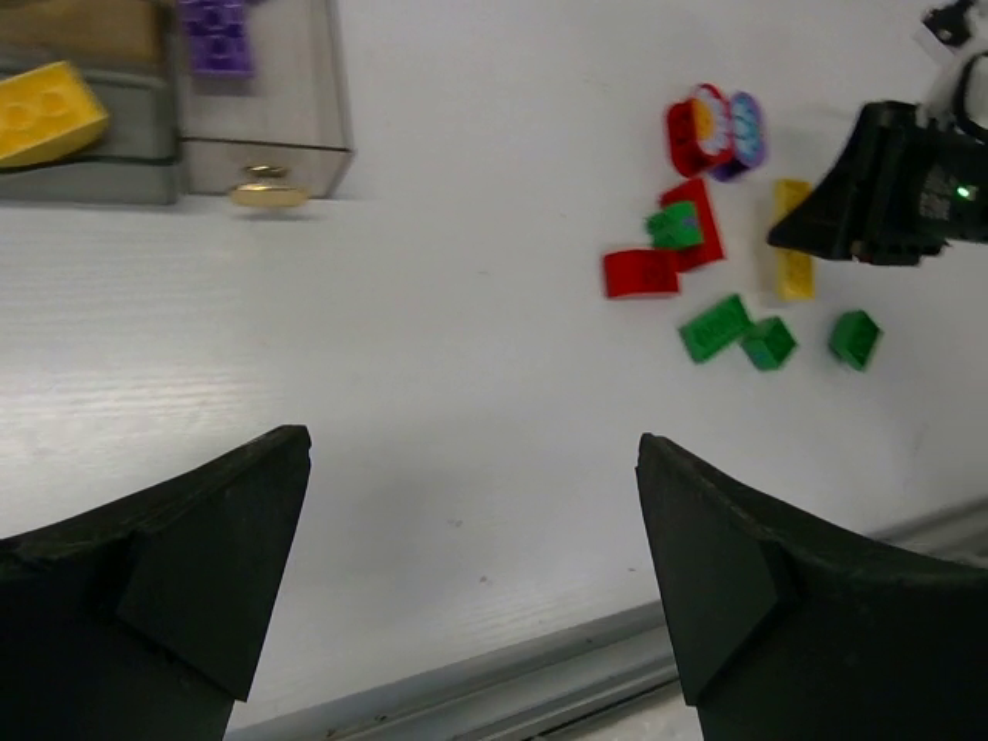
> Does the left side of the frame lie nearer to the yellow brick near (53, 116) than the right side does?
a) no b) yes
b) yes
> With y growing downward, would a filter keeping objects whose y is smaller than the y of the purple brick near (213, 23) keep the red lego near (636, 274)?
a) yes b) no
b) no
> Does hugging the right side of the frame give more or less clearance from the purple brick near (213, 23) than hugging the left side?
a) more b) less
a) more
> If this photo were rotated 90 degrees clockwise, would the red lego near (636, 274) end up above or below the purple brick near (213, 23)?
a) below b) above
a) below
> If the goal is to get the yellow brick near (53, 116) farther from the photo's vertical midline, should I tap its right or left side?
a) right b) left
a) right
